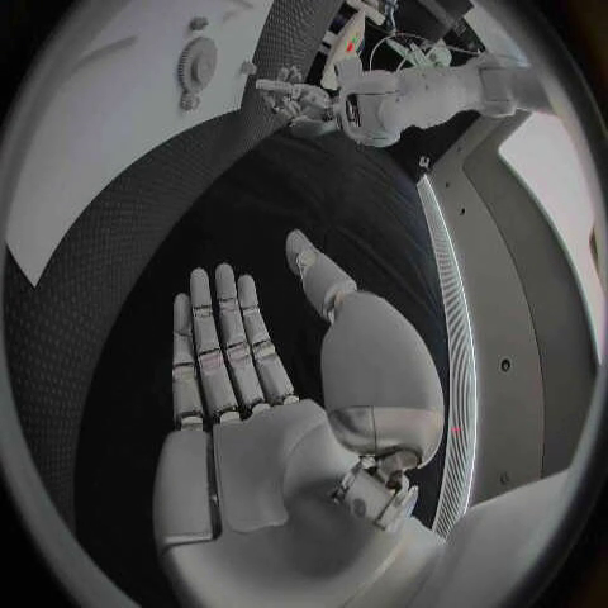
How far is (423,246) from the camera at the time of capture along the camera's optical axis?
1372mm

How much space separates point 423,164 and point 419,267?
6.089 feet

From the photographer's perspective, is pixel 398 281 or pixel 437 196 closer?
pixel 398 281

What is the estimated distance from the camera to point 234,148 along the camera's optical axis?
320 millimetres

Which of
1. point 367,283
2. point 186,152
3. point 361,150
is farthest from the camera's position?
point 361,150

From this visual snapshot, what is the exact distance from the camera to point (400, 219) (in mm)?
1320

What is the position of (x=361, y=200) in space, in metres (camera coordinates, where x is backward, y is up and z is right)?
(-1.131, 0.615, 0.468)

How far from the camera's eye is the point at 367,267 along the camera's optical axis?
0.928 m

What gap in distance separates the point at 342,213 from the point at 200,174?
0.899 m

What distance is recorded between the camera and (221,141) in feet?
0.834

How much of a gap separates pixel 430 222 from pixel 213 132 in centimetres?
235.8

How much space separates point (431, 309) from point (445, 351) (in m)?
0.298

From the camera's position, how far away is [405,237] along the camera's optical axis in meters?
1.253

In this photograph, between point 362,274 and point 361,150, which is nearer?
point 362,274

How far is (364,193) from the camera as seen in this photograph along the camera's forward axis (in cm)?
118.6

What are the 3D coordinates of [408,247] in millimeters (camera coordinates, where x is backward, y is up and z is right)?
(-1220, 376, 914)

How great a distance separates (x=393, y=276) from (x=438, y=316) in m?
0.600

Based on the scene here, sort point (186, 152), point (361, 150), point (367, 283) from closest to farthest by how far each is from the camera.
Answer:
point (186, 152), point (367, 283), point (361, 150)

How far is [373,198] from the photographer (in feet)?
4.005

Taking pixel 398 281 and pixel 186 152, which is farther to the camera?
pixel 398 281

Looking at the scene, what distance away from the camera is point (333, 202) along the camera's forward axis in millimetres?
984

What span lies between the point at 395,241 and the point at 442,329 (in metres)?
0.709

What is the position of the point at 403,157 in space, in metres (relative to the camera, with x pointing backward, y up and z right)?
(-1.914, 1.760, 1.571)
